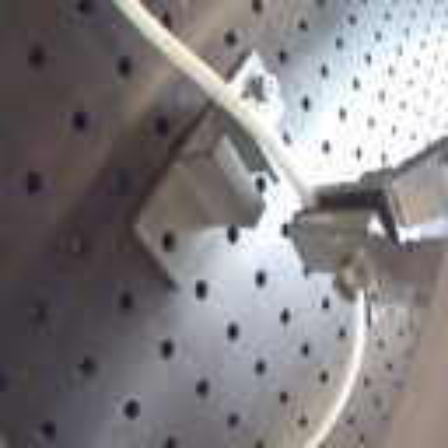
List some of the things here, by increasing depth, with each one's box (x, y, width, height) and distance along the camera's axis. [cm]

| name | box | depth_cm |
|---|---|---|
| gray metal bracket | [133, 52, 151, 235] | 14.4 |
| metal bolt | [259, 74, 21, 28] | 17.1 |

